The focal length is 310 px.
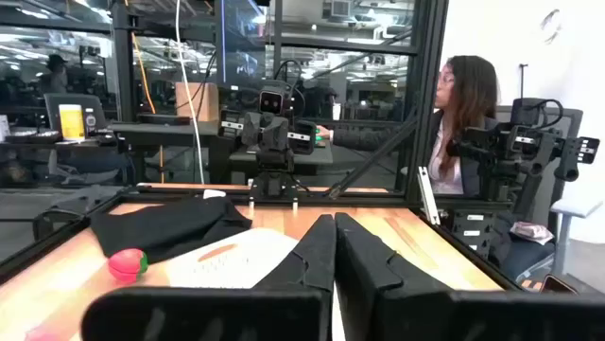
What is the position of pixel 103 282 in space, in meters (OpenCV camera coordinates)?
(-0.280, 0.151, 0.420)

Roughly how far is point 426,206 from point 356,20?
2938mm

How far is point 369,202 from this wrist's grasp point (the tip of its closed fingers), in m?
0.705

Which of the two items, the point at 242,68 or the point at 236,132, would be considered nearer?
the point at 236,132

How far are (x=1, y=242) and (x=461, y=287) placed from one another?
2927 mm

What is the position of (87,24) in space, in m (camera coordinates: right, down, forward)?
(-2.107, -1.442, 2.926)

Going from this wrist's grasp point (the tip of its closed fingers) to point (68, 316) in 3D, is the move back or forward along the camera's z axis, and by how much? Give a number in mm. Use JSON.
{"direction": "forward", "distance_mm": 244}

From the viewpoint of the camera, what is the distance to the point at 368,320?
6.4cm

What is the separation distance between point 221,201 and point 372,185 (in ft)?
1.496

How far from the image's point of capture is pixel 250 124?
57.4 cm

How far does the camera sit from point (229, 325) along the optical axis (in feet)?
0.116

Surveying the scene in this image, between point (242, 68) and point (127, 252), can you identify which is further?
point (242, 68)

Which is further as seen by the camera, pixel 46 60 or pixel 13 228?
pixel 46 60

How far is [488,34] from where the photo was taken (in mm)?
2384

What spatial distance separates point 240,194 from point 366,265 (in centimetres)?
75.0

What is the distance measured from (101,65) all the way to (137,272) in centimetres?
347.7

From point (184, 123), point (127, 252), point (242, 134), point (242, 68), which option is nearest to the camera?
point (127, 252)

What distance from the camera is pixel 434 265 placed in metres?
0.517

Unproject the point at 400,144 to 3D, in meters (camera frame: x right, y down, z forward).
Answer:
(0.259, -0.079, 0.834)

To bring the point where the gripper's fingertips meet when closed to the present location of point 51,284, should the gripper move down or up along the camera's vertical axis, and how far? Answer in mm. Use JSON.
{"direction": "down", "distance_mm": 131}

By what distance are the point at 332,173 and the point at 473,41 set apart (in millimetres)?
2105

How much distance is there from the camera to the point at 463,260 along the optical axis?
542 mm

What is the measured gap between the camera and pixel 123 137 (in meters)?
1.080

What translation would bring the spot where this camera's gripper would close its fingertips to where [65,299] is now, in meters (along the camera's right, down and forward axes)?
(-0.313, 0.140, 0.273)

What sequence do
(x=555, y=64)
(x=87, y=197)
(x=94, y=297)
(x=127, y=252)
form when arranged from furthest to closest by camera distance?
1. (x=87, y=197)
2. (x=555, y=64)
3. (x=127, y=252)
4. (x=94, y=297)

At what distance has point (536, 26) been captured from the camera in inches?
89.68

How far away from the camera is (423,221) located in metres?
0.720
